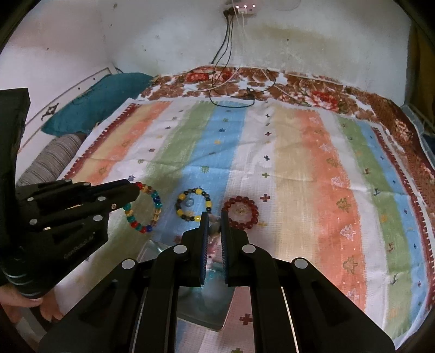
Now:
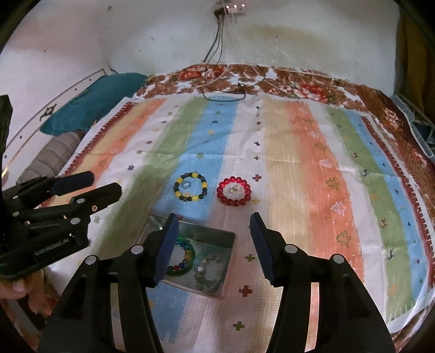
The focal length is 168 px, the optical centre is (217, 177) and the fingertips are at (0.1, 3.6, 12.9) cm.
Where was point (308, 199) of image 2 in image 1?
[318, 222]
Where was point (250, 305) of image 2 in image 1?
[250, 332]
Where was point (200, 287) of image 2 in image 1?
[200, 314]
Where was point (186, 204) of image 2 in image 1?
[189, 224]
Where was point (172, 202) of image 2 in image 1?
[174, 221]
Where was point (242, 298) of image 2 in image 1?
[242, 326]
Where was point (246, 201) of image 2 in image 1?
[253, 224]
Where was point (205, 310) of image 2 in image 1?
[204, 336]
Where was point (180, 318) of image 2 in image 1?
[179, 342]
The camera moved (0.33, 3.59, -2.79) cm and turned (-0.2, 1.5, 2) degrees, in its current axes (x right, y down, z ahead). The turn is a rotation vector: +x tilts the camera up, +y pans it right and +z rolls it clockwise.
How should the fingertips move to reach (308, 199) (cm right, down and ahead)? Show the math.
Match in image 1: (318, 222)
Lens distortion: too large to triangulate
Estimated depth ≈ 30.8 cm
Right of the camera ≈ 18.9 cm
Down from the camera ≈ 4.5 cm
Offset = (right, down, depth) − fingertips = (18.9, 4.5, 30.8) − (0.1, 3.6, 12.9) = (18.8, 0.9, 17.9) cm
Between the fingers? no
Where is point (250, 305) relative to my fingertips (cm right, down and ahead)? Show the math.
Match in image 1: (250, 332)
Lens distortion: too large to triangulate
Estimated depth ≈ 18.9 cm
Right of the camera ≈ 4.9 cm
Down from the camera ≈ 18.7 cm
Offset = (right, down, depth) − fingertips = (4.9, 18.7, 18.9) − (0.1, 3.6, 12.9) = (4.8, 15.1, 6.0) cm
Between the fingers? no
